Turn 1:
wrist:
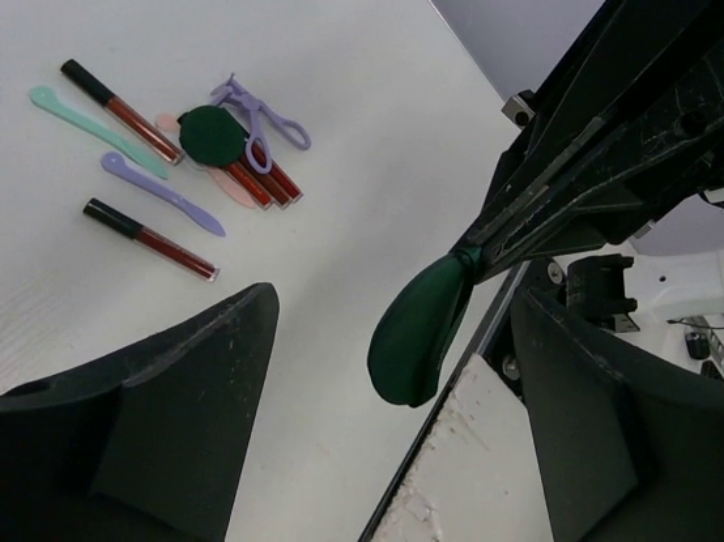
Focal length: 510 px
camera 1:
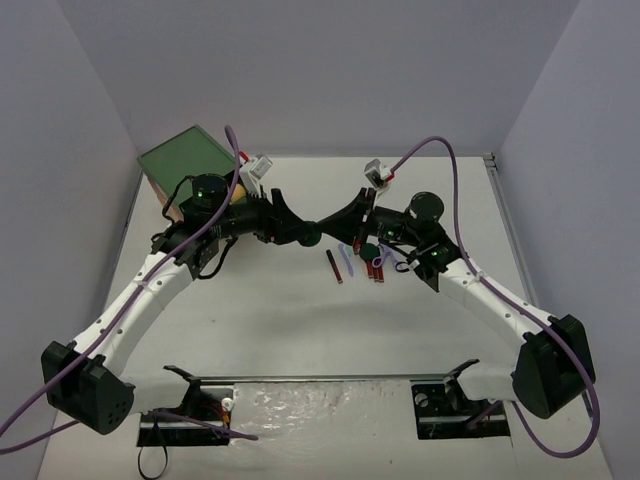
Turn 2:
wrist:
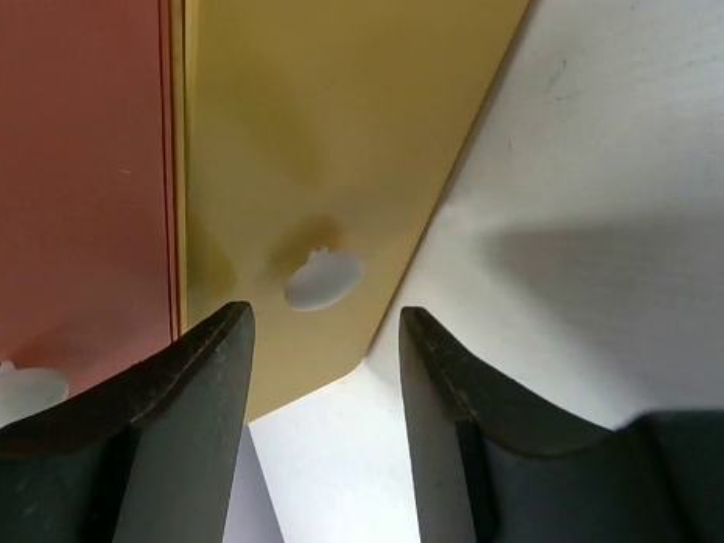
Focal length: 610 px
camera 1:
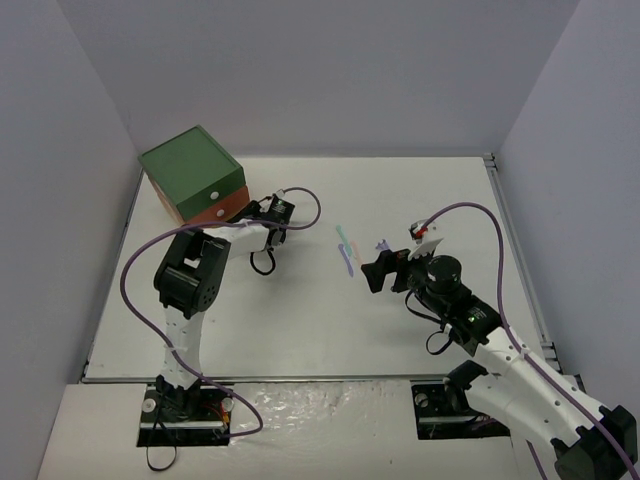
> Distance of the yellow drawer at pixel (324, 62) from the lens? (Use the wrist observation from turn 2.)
~9.9 cm
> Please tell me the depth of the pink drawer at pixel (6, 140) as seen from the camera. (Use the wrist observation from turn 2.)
~7.8 cm
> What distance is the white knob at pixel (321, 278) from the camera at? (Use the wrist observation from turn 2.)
~15.0 cm
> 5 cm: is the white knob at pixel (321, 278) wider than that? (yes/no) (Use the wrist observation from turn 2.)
no
